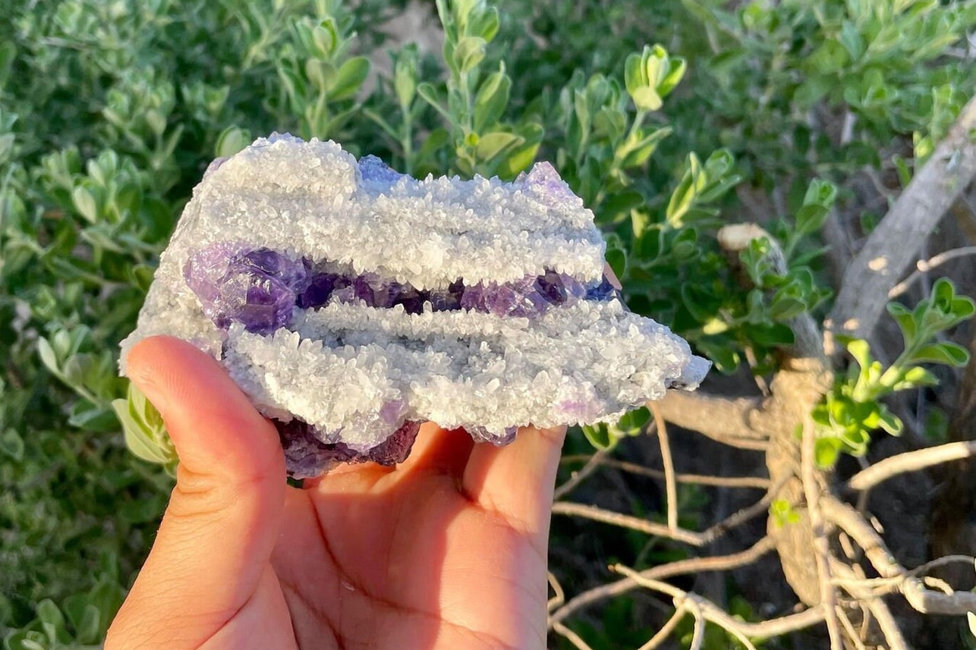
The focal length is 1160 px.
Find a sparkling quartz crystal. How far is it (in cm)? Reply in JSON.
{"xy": [403, 302], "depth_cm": 24.5}
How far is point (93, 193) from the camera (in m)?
0.28
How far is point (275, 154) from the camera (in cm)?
23.3
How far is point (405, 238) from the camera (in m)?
0.23
